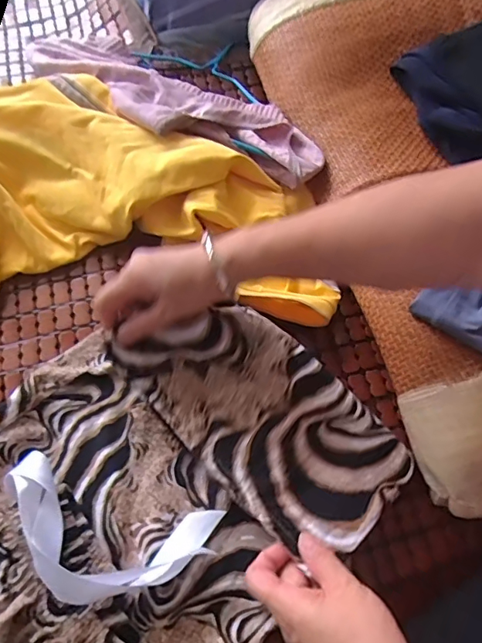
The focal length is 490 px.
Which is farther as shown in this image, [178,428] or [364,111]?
[364,111]

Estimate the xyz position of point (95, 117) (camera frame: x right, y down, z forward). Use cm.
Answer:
(-15.5, -21.7, 52.4)

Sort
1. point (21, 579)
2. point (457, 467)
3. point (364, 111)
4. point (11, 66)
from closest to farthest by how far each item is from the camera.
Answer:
1. point (21, 579)
2. point (457, 467)
3. point (364, 111)
4. point (11, 66)

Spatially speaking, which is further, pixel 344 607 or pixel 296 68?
pixel 296 68

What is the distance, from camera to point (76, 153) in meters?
0.521

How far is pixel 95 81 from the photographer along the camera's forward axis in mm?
569

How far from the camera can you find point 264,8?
605 millimetres

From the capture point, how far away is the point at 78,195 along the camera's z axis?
0.513 meters

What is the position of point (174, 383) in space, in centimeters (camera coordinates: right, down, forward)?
(-5.9, 5.5, 43.6)

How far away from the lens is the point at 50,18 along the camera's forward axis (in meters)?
0.700

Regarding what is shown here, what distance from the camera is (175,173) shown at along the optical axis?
19.57 inches

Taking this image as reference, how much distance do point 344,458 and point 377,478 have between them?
0.032 m

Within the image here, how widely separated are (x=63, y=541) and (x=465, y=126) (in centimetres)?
51.5

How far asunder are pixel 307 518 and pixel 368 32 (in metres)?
0.527

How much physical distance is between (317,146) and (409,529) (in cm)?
39.3

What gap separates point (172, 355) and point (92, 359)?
0.276 feet

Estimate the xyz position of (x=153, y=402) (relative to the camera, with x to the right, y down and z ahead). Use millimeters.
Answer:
(-75, 70, 425)

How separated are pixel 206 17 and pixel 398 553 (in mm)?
666

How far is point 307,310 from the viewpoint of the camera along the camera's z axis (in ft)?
1.559

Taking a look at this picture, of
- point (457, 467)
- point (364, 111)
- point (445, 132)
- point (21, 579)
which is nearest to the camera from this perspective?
point (21, 579)

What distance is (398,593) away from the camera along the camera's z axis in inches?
15.69

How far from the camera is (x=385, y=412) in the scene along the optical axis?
46.8 centimetres
